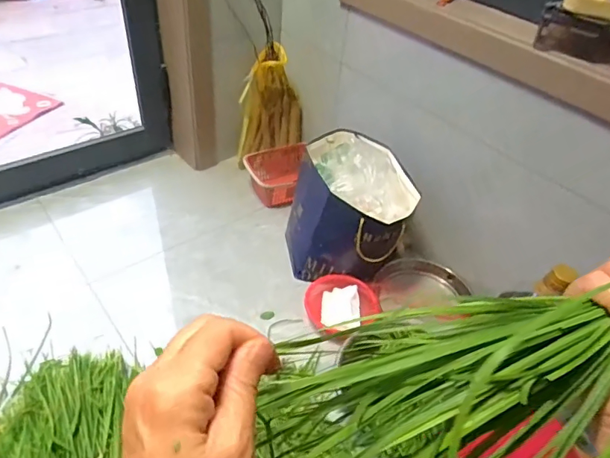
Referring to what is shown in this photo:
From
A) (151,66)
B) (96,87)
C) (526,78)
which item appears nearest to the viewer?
(526,78)

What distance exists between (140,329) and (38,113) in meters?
1.11

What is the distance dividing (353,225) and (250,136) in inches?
23.85

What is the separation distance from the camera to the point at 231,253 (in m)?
1.29

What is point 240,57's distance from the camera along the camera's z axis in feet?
4.41

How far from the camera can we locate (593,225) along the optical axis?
91.2cm

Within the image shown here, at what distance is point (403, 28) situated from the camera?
110.4 cm

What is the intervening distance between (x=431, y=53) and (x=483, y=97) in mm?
163

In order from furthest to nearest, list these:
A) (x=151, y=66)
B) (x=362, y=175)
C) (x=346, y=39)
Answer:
(x=151, y=66) → (x=346, y=39) → (x=362, y=175)

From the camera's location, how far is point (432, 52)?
1067 millimetres

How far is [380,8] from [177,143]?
0.78 metres

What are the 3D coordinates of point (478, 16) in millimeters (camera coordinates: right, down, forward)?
(359, -441, 964)

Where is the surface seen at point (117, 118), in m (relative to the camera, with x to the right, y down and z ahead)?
(-0.662, -0.388, 1.643)

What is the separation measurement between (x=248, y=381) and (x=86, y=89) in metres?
2.00

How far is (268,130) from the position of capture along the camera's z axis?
1.50 meters

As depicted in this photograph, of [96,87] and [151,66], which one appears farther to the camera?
[96,87]

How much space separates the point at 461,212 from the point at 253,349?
103.8 centimetres

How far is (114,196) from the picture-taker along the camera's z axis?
1.44m

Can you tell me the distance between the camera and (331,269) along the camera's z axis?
118.0 centimetres

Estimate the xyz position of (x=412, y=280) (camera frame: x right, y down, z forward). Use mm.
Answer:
(283, 136, 1224)

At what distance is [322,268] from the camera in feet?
3.88

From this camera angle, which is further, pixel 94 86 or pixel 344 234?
pixel 94 86

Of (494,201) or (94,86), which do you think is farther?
(94,86)
